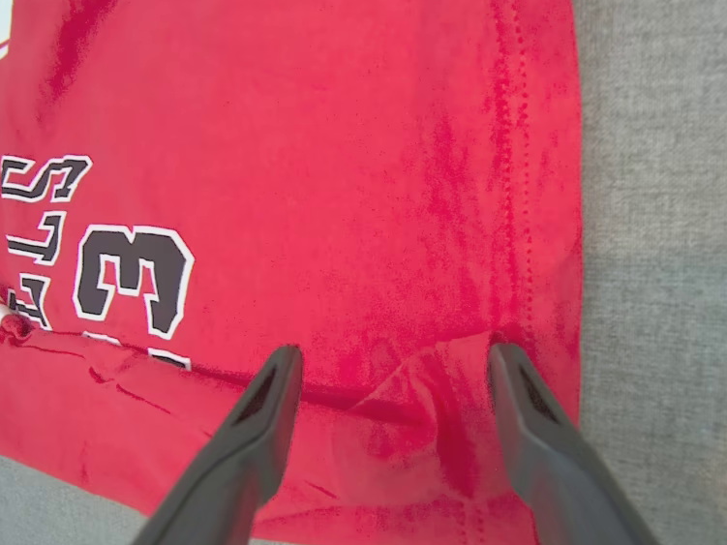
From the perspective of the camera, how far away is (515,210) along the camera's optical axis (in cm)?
11.7

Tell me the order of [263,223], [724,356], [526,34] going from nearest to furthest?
[724,356], [526,34], [263,223]

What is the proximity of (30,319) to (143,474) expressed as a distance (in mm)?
112

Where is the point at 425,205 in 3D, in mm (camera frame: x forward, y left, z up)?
(133, -17, 18)

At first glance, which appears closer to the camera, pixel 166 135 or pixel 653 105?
pixel 653 105

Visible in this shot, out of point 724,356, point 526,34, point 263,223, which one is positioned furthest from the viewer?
point 263,223

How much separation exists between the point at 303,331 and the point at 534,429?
0.090 m

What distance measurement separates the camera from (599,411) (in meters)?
0.110

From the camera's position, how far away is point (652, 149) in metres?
0.110

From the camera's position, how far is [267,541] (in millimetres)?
162

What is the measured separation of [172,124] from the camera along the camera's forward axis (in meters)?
0.194

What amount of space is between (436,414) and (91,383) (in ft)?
0.505

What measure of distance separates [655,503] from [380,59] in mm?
140

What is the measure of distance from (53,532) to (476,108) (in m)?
0.282

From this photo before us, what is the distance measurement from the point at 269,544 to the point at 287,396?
102 millimetres

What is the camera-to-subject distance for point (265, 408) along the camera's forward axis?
86 mm

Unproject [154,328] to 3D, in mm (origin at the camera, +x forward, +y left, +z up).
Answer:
(191, 82, -22)

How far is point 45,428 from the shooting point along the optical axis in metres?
0.217

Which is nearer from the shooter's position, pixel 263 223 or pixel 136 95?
pixel 263 223

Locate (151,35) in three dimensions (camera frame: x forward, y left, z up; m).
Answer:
(0.208, 0.087, 0.097)

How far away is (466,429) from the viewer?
0.120 metres

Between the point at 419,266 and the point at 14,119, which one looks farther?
the point at 14,119

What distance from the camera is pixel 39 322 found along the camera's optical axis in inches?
9.29
